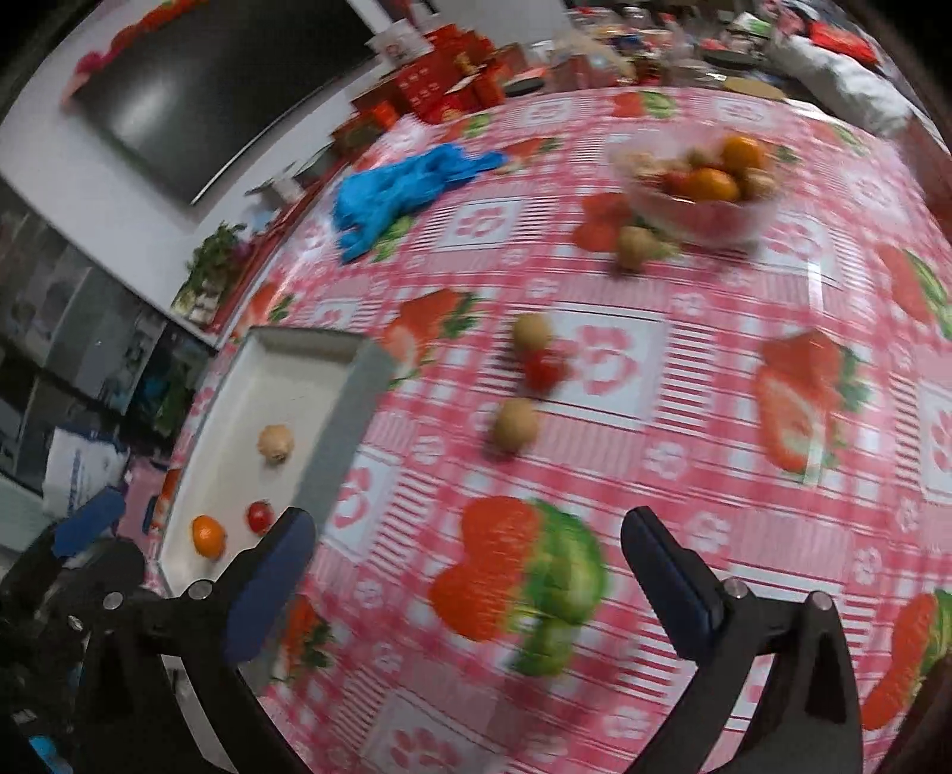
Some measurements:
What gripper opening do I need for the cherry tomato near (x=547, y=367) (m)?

~0.023 m.

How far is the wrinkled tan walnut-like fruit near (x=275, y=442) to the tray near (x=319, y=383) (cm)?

~6.3 cm.

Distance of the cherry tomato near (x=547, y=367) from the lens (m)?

~0.182 m.

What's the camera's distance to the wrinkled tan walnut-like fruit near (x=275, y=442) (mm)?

~250 mm.

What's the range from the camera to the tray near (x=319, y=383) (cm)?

~28.6 cm.

